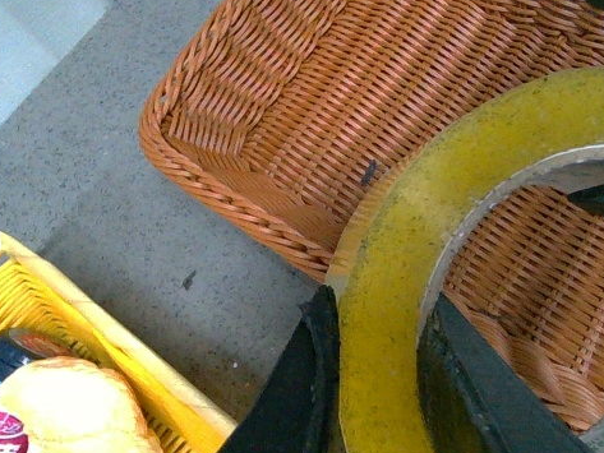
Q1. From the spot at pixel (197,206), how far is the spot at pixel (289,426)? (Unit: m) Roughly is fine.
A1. My estimate is 0.27 meters.

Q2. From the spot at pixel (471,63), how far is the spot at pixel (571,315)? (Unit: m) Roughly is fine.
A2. My estimate is 0.16 meters.

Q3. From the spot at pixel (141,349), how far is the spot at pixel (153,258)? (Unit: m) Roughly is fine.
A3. My estimate is 0.10 meters.

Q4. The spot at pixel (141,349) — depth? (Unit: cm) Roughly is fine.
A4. Estimated at 24 centimeters.

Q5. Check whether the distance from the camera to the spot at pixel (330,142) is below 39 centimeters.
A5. Yep

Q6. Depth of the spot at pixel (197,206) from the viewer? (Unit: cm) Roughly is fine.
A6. About 33 centimeters.

